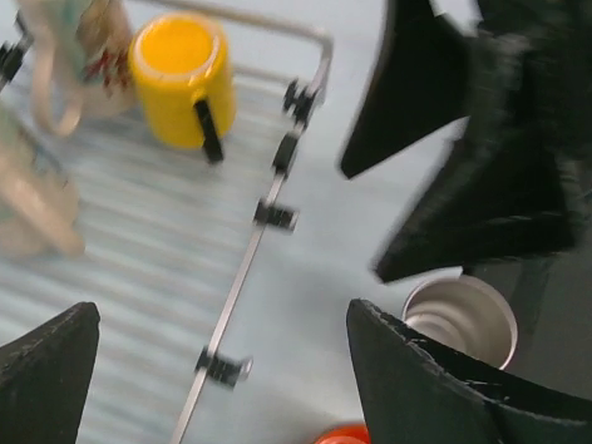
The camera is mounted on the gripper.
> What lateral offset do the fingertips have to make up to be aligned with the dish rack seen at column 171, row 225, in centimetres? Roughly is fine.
Best guess: 5 centimetres to the left.
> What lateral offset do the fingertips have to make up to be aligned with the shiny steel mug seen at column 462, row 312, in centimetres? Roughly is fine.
Best guess: 18 centimetres to the right.
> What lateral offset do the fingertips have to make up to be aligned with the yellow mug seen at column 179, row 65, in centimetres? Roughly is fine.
Best guess: 3 centimetres to the left.
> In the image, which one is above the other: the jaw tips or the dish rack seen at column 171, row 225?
The dish rack seen at column 171, row 225 appears above the jaw tips in the image.
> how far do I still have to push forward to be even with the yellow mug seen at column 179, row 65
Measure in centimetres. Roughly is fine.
Around 27 centimetres forward.
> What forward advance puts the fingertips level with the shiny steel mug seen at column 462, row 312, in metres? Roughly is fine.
0.12 metres from the fingertips.
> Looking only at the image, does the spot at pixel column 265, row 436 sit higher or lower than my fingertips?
In the image, the spot at pixel column 265, row 436 appears lower than the fingertips.
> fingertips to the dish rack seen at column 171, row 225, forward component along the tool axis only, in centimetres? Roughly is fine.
Still 25 centimetres.
